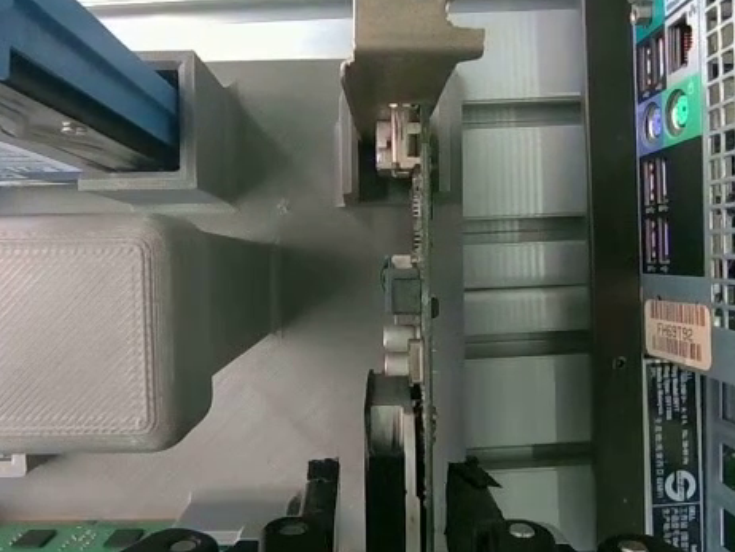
Input: Assess if the spot at (403, 48) is at a larger distance from the camera than the spot at (696, 223). Format: JSON
Output: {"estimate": false}
Input: Need the farther of the gpu at pixel (411, 326) and the spot at (105, 485) from the camera. Format: JSON
Output: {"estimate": "spot at (105, 485)"}
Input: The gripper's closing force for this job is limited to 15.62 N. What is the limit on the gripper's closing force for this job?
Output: The closing force is limited to 15.62 N.
Input: How far into the scene is the spot at (325, 97), counting from the camera? Answer in cm. Format: JSON
Output: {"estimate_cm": 21.1}
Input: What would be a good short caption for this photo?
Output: A black gripper is around an upright circuit board with a metal bracket, next to the back of a computer.
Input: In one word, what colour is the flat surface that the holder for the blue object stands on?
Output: Grey
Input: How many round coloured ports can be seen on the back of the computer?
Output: Two
